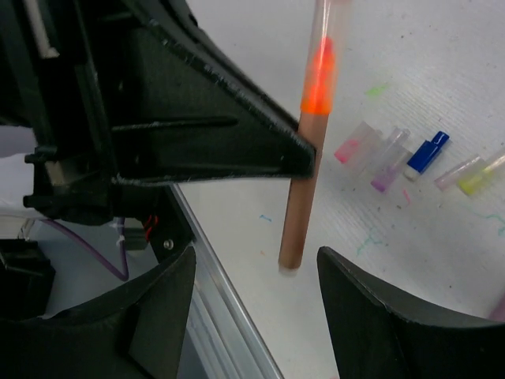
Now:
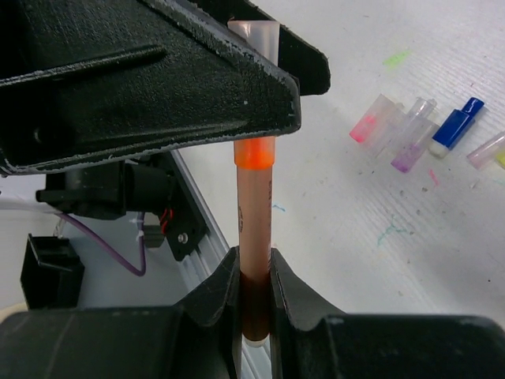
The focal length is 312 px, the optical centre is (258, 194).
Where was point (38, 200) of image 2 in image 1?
[25, 205]
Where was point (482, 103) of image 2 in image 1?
[448, 136]
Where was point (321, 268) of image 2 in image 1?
[305, 275]
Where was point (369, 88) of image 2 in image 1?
[352, 114]
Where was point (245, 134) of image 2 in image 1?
moved
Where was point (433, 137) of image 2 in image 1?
[407, 163]
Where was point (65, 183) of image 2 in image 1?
[54, 189]
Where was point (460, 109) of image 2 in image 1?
[430, 140]
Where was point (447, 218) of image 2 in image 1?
[417, 232]
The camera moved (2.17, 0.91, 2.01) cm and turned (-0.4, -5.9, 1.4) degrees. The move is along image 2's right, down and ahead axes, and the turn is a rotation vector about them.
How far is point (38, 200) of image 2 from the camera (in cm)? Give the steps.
Same point in image 1: (25, 205)
Lens distortion: small
With the camera's turn undone = (25, 205) rotated by (0.4, 5.9, -1.4) degrees = (72, 207)
Parallax in x = 72 - 38 = 34 px
Pixels from centre = 72 - 258 = -186 px
Depth = (focal length * move right - pixels from centre * move ahead) / parallax = (312 * 2.17 - (-186) * 2.01) / 34 = (677.04 - (-373.86)) / 34 = 1050.9 / 34 = 30.9 cm
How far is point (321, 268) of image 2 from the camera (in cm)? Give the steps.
Same point in image 1: (305, 275)
Lens distortion: small
With the camera's turn undone = (305, 275) rotated by (0.4, 5.9, -1.4) degrees = (340, 273)
Parallax in x = 340 - 321 = 19 px
Pixels from centre = 340 - 258 = 82 px
Depth = (focal length * move right - pixels from centre * move ahead) / parallax = (312 * 2.17 - 82 * 2.01) / 19 = (677.04 - 164.82) / 19 = 512.22 / 19 = 27.0 cm
